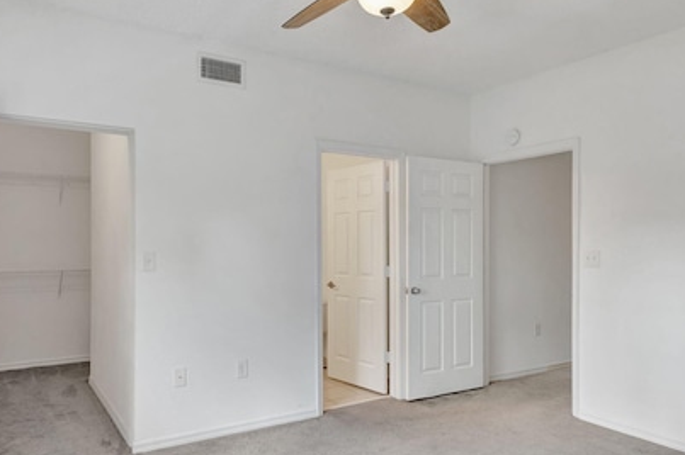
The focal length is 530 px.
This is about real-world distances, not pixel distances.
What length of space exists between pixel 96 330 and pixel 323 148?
2567 mm

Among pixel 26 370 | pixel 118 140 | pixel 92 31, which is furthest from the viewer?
pixel 26 370

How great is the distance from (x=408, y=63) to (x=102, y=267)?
2915 mm

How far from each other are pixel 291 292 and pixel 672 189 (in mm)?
2548

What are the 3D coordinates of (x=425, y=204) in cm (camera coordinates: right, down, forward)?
(67, -19, 442)

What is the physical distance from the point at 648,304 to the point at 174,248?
3093 mm

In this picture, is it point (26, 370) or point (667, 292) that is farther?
point (26, 370)

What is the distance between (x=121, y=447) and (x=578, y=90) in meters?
3.98

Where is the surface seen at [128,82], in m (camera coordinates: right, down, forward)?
(-1.31, -0.89, 3.16)

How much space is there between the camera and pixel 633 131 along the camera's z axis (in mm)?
3733

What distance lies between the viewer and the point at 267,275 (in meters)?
3.67

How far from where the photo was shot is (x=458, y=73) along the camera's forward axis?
426 centimetres

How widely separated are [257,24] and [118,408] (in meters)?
2.74

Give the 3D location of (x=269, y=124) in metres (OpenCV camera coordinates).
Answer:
(-0.52, -0.72, 3.69)

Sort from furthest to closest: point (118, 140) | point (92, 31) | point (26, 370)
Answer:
1. point (26, 370)
2. point (118, 140)
3. point (92, 31)

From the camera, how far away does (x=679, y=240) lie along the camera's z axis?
11.5ft

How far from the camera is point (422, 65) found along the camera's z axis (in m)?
4.03

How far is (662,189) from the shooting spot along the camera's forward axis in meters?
3.59

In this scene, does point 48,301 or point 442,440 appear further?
point 48,301

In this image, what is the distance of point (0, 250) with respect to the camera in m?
5.18

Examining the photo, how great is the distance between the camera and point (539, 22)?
10.9 feet

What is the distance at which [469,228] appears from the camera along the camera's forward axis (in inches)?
185

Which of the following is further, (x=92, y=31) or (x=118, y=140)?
(x=118, y=140)
